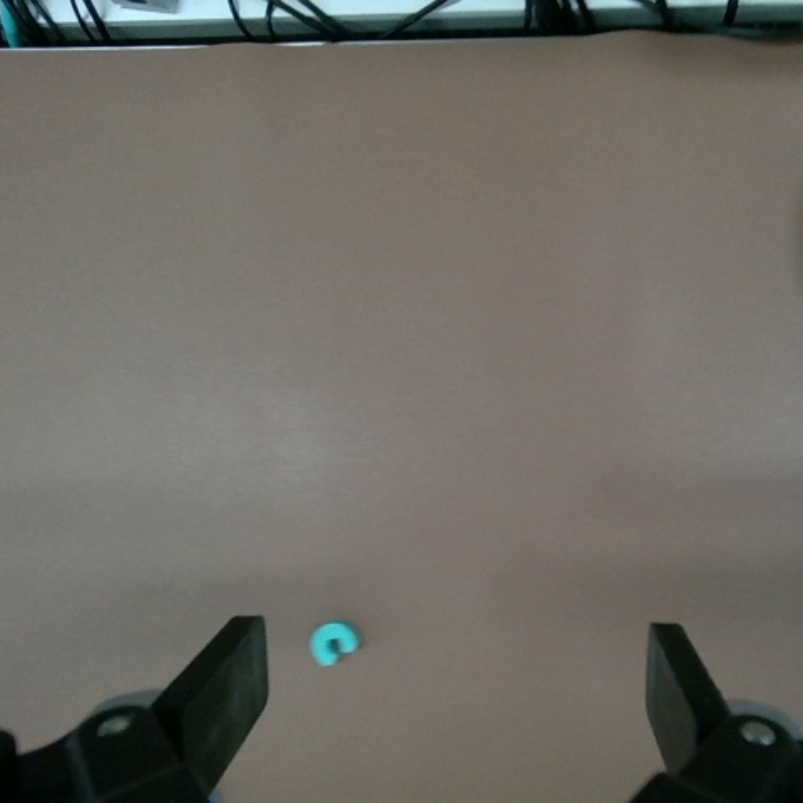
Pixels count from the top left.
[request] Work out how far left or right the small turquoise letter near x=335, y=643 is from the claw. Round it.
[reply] The left/right gap between the gripper fingers and the small turquoise letter near x=335, y=643 measures 9 cm left.
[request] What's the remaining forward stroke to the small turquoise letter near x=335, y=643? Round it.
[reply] Moving straight along its axis, the tool tip reaches the level of the small turquoise letter near x=335, y=643 after 21 cm.
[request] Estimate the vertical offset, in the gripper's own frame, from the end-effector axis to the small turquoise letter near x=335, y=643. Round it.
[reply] For the arm to point straight at the small turquoise letter near x=335, y=643, its up/down shift in gripper coordinates is 10 cm down.
